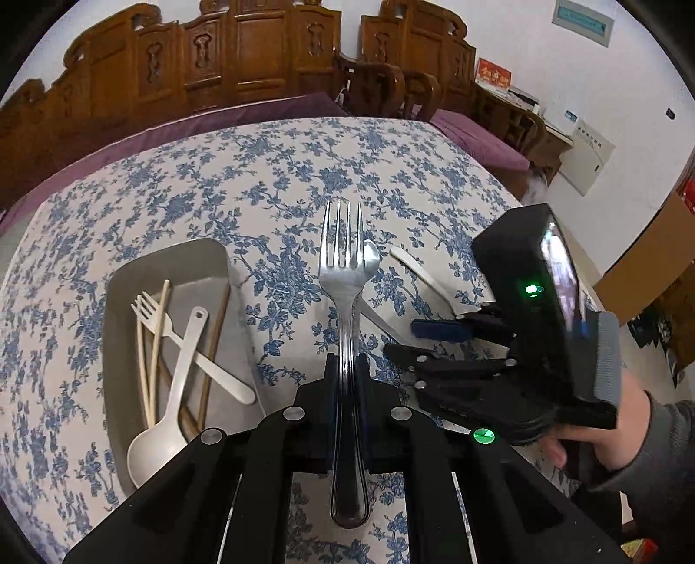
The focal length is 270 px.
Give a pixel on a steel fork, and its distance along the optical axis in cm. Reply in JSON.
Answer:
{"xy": [342, 277], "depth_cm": 14.6}

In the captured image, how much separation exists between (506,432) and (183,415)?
22.1 cm

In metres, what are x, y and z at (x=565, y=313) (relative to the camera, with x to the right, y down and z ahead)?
(0.087, 0.007, 0.081)

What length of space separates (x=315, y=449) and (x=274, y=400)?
141 millimetres

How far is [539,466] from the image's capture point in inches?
6.89

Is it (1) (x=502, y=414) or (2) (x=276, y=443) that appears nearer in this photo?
(2) (x=276, y=443)

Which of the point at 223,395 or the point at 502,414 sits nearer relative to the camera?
the point at 502,414

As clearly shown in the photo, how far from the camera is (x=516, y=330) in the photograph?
10.0 cm

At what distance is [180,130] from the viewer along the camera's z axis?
0.678 metres

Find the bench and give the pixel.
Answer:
(264,54)

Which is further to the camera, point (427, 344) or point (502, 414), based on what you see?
point (427, 344)

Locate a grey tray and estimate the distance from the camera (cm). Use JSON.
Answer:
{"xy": [216, 260], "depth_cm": 22.4}

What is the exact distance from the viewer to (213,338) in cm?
21.1

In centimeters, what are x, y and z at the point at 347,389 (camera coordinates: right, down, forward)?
(0.0, 4.1, 11.1)

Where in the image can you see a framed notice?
(581, 20)

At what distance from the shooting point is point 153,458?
0.134m

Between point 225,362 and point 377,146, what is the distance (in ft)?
1.486

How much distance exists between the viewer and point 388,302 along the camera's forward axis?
0.260 m

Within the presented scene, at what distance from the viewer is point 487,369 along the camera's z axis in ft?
0.443

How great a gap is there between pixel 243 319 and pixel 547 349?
0.228 m

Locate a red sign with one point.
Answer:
[494,77]

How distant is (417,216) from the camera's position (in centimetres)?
34.4

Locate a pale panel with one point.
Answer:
[593, 156]
